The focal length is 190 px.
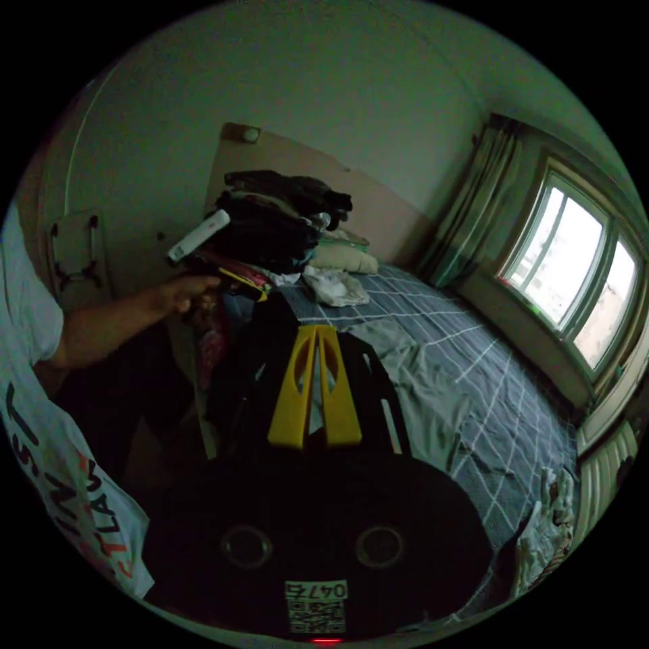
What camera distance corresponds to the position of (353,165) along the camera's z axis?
4.116 ft

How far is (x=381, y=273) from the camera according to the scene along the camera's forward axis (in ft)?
5.46

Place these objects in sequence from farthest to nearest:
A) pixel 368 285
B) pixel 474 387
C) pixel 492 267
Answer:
pixel 492 267
pixel 368 285
pixel 474 387

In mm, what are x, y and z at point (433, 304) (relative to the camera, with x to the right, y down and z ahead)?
(969, -222, 1562)

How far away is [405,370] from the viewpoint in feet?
2.37

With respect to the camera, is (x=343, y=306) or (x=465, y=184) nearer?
(x=343, y=306)

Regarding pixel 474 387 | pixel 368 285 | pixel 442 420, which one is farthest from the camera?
pixel 368 285

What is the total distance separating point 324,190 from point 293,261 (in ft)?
1.12

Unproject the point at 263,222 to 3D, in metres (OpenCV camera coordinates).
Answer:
(-0.253, -0.421, 0.660)

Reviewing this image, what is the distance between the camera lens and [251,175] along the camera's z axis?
24.18 inches

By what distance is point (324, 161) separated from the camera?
1.15 meters

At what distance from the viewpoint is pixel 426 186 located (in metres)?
1.63

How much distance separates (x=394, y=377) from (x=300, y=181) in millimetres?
878

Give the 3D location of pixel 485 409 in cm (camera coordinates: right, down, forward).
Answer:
(82.5, 41.7, 72.3)

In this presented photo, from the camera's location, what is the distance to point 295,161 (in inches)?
42.42

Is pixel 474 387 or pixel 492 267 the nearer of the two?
pixel 474 387

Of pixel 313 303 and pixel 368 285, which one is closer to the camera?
pixel 313 303

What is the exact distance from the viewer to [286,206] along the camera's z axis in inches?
25.65

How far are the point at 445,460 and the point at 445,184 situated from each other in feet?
9.05

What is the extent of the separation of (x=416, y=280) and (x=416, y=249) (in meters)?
0.56

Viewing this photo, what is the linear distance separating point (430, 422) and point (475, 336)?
1.33 m

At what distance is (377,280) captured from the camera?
4.781 ft

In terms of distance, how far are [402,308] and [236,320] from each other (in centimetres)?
102.4
